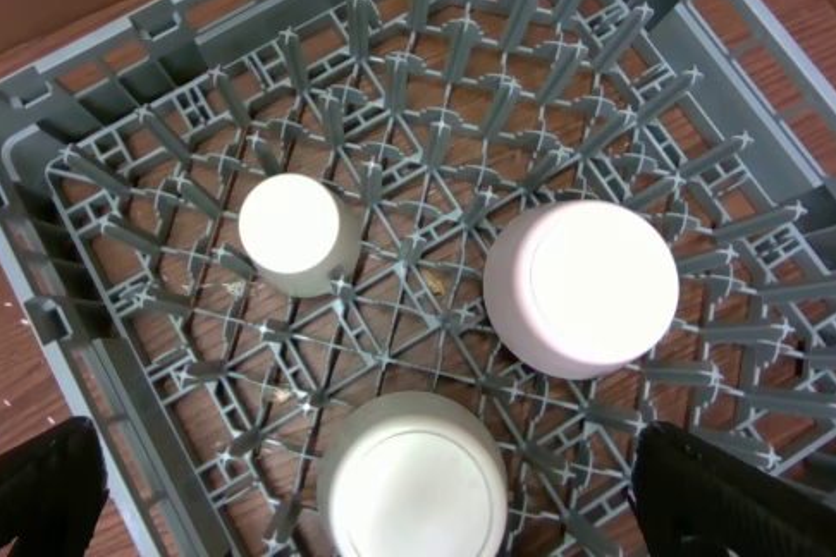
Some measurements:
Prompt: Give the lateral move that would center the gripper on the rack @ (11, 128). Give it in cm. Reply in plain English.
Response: Something like 24.2 cm left.

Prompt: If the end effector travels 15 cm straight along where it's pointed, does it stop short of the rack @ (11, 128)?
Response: yes

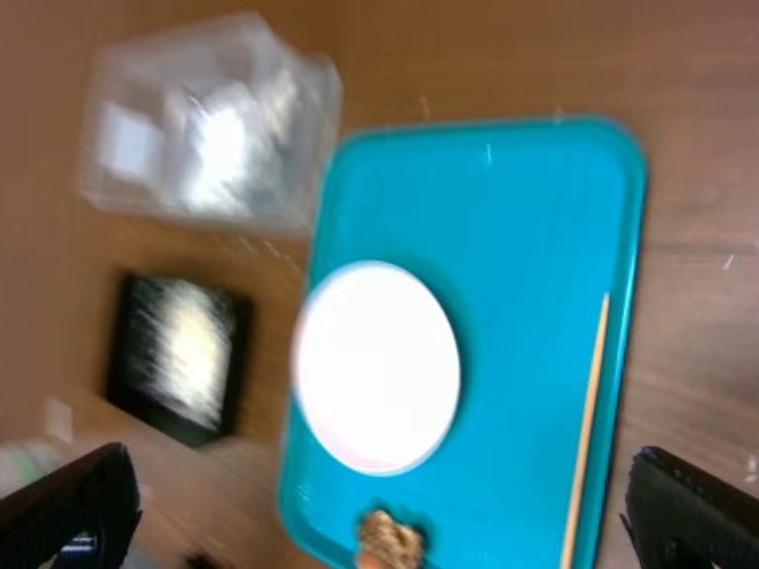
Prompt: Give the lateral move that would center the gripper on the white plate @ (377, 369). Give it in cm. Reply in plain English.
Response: Something like 0.5 cm left.

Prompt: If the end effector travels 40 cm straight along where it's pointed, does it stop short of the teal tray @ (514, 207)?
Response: no

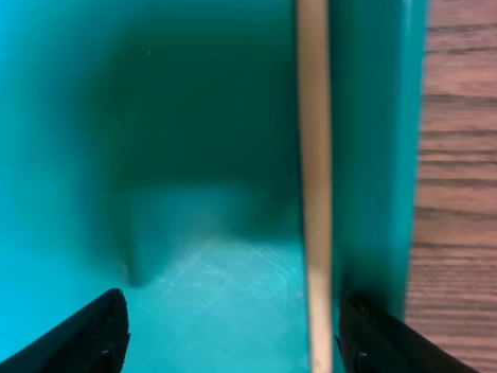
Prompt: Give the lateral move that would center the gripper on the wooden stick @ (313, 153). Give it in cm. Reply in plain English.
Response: Something like 2.1 cm right.

